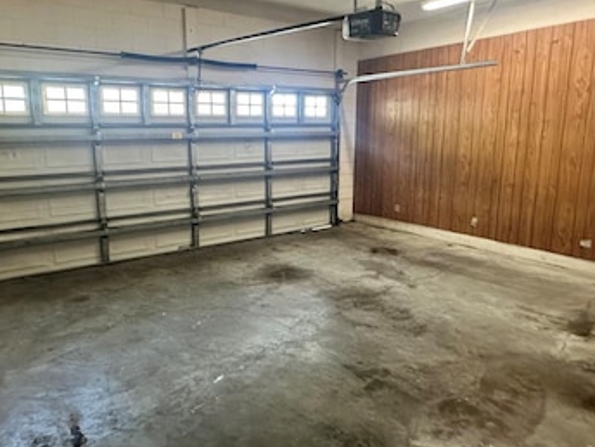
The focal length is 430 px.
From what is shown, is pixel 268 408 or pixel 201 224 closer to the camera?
pixel 268 408

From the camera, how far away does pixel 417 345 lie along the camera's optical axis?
309 centimetres

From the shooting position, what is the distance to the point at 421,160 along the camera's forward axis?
6209 millimetres

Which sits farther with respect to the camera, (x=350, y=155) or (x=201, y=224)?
(x=350, y=155)

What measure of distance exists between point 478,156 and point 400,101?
1.43 meters

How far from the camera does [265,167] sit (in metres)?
6.04

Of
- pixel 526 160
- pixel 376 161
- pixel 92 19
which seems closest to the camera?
pixel 92 19

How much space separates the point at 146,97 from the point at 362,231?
11.8ft

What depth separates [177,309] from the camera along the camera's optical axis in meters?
3.57

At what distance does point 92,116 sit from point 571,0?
5.22 metres

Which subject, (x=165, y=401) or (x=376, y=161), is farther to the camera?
(x=376, y=161)

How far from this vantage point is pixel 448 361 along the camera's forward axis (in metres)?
2.90

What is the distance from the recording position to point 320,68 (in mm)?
6408

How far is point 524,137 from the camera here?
5140 millimetres

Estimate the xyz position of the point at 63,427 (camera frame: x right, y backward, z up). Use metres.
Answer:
(-1.19, -2.11, -1.01)

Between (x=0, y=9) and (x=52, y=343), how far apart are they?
3.25 metres

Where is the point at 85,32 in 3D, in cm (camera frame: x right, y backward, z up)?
(-228, -430, 205)

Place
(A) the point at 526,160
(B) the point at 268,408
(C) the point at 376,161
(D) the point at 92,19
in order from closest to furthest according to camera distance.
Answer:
1. (B) the point at 268,408
2. (D) the point at 92,19
3. (A) the point at 526,160
4. (C) the point at 376,161

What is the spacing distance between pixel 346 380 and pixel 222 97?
4.11 m

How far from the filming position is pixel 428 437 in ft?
7.17

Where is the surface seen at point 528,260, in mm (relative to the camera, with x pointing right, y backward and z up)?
(2593, -5215, -403)

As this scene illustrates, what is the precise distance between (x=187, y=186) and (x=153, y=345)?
2.75m

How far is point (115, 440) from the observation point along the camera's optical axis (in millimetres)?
2031
